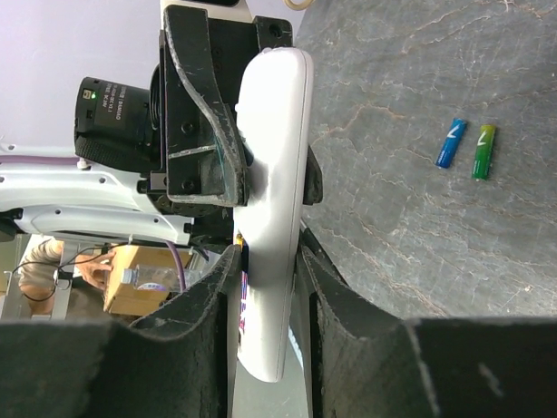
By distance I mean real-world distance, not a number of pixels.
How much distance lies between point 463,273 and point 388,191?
0.115 m

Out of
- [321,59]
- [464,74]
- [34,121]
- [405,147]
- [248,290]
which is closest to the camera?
[248,290]

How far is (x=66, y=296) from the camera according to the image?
768 mm

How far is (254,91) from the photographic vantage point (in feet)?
0.416

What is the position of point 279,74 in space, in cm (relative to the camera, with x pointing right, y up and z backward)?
(0.0, 4.4, -11.7)

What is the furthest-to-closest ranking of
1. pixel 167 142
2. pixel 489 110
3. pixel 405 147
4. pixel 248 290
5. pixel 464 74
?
pixel 405 147
pixel 464 74
pixel 489 110
pixel 167 142
pixel 248 290

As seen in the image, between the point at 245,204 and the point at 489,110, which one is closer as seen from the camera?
the point at 245,204

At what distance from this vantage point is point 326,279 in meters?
0.103

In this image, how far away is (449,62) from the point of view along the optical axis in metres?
0.326

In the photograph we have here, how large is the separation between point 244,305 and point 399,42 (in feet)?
1.176

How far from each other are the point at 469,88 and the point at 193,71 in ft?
0.813

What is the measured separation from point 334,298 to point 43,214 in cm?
41.6

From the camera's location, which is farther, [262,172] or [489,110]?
[489,110]

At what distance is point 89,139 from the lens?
24.3 cm

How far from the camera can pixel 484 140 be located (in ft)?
0.895

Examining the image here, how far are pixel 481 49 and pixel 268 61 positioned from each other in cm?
26.3

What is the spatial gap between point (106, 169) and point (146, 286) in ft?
1.792

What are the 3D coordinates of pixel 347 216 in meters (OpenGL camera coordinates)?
(0.081, -0.009, -0.419)

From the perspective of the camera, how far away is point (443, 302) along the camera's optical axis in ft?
0.955

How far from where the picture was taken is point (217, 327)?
0.074 m

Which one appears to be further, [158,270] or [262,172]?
[158,270]

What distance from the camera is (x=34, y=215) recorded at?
1.287 feet

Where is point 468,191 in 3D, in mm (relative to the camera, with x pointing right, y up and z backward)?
(154, 14, -288)
